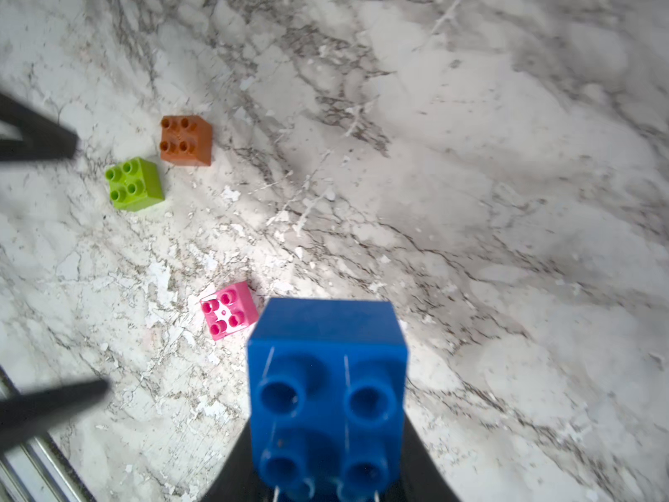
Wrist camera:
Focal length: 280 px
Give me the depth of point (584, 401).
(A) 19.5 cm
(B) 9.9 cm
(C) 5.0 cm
(A)
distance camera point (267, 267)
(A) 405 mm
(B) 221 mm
(B)
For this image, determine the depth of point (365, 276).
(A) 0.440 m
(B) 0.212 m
(B)
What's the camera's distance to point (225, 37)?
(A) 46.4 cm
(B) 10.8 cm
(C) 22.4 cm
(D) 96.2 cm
(C)
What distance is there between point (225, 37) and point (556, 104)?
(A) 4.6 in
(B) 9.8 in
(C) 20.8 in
(B)
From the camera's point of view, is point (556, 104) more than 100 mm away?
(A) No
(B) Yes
(B)
